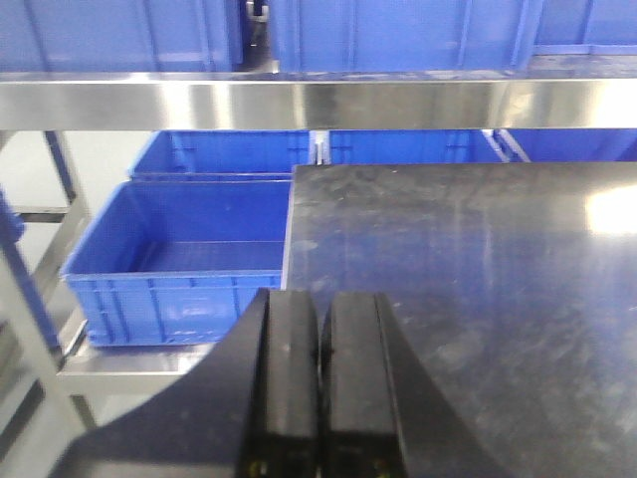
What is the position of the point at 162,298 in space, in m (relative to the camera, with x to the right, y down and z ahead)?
(-0.265, 0.149, 0.903)

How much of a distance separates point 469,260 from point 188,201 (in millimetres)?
912

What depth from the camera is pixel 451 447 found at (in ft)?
0.222

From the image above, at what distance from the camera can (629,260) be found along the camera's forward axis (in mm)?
452

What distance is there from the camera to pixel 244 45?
2.152 feet

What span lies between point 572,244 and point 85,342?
893mm

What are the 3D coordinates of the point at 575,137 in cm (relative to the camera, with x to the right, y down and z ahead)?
(65.4, -19.3, 120.1)

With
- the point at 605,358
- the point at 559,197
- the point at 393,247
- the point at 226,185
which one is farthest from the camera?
the point at 226,185

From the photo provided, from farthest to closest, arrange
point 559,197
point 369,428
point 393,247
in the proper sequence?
1. point 559,197
2. point 393,247
3. point 369,428

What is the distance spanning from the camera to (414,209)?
52.7cm

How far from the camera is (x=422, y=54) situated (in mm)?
607

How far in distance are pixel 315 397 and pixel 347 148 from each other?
1.245 metres

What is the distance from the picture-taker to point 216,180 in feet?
4.005

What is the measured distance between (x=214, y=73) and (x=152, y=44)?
78 mm

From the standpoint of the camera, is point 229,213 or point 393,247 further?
point 229,213

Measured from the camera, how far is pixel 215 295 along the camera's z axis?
906 mm

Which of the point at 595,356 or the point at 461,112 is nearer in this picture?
the point at 595,356

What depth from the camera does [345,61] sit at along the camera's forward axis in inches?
24.13

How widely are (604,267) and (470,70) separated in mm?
288

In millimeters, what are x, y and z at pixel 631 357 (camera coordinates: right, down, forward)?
(235, 102, 357)

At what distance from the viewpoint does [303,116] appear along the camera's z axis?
1.939ft

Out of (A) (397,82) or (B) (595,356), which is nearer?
(B) (595,356)
